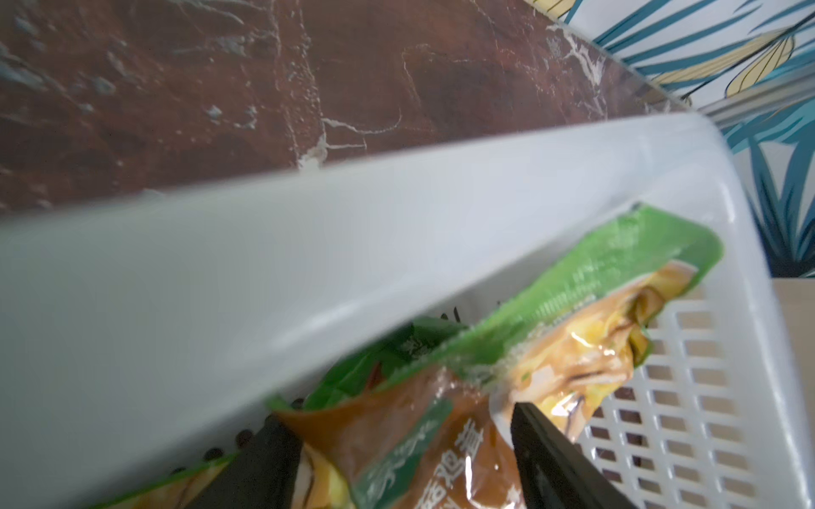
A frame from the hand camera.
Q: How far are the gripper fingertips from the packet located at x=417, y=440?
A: 0.5 inches
